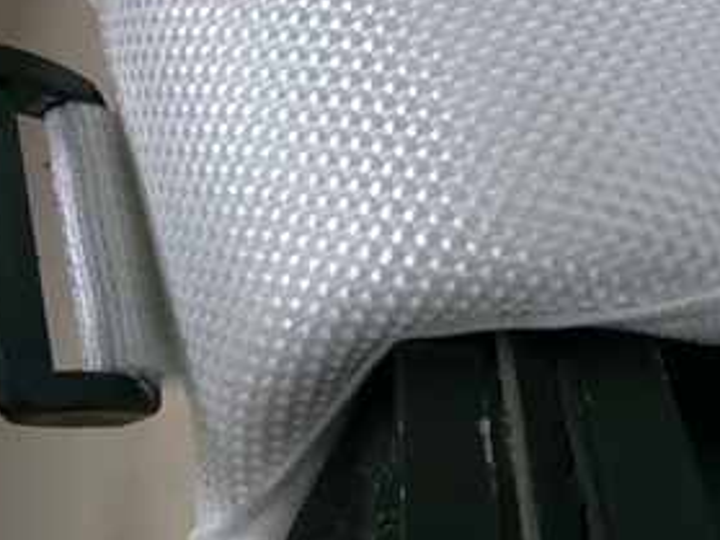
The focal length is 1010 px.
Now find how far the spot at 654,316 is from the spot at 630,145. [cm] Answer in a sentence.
From the spot at 630,145 to the spot at 654,316 it is 1.3 cm.

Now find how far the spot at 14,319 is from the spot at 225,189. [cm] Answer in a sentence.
From the spot at 225,189 to the spot at 14,319 it is 2.0 cm.

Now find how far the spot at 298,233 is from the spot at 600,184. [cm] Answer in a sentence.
From the spot at 600,184 to the spot at 298,233 it is 2.3 cm.

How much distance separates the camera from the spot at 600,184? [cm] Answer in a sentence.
Seen from the camera, the spot at 600,184 lies at a depth of 7.3 cm.

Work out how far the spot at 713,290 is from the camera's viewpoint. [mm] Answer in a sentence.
The range from the camera to the spot at 713,290 is 75 mm.

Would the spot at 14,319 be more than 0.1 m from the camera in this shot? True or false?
False.

